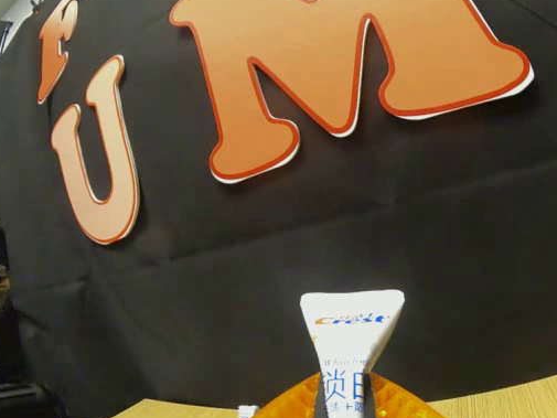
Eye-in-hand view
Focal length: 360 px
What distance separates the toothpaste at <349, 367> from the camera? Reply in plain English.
The camera sees the toothpaste at <349, 367> at a depth of 0.125m.
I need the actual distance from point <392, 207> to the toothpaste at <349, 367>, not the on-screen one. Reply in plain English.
Point <392, 207> and the toothpaste at <349, 367> sit about 0.234m from each other.
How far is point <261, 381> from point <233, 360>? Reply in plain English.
Point <233, 360> lies at a distance from point <261, 381> of about 0.054m.
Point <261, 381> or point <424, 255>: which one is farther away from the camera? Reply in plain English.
Comparing how far point <261, 381> and point <424, 255> are from the camera, the farther is point <261, 381>.
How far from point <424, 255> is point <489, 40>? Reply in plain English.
As the crow flies, point <489, 40> to point <424, 255> is 0.251m.
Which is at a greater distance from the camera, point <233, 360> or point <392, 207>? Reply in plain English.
Between point <233, 360> and point <392, 207>, the greater distance from the camera belongs to point <233, 360>.
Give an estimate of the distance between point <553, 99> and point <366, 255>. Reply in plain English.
The straight-line distance between point <553, 99> and point <366, 255> is 0.259m.
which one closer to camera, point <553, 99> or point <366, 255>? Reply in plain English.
For point <553, 99> versus point <366, 255>, closer to the camera is point <553, 99>.
